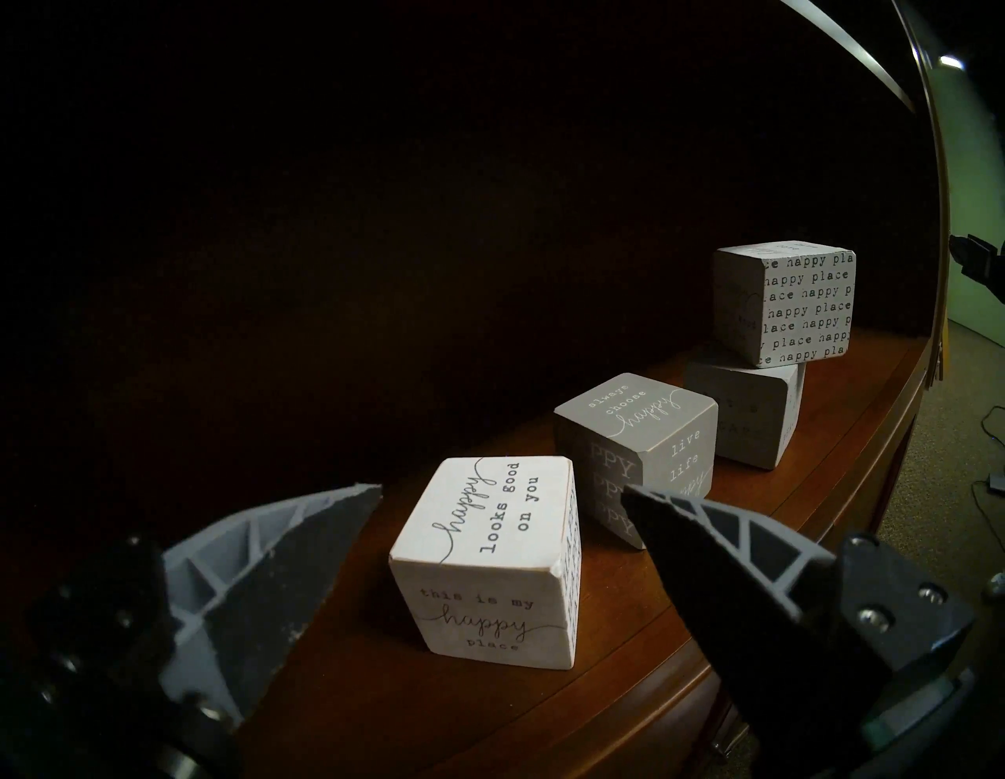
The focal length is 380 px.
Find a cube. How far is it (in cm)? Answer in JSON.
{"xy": [486, 547], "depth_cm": 15.9}
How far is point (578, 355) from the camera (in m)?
0.47
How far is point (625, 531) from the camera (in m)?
0.23
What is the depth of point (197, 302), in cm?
27.8
